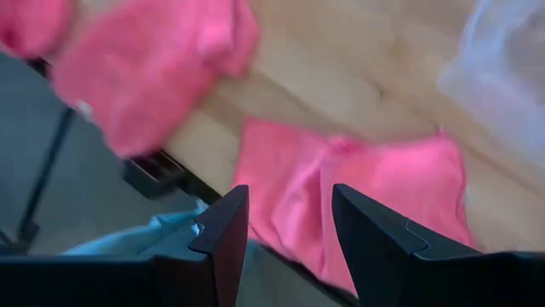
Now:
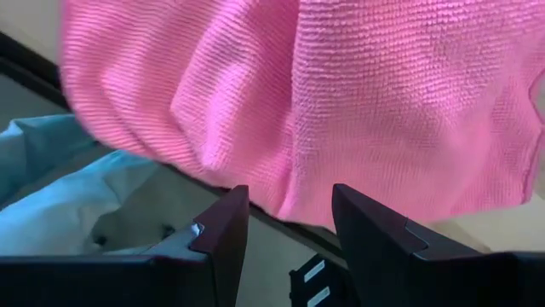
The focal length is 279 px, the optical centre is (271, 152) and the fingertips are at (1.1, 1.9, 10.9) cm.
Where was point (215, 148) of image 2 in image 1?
[290, 239]
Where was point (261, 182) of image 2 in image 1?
[312, 259]
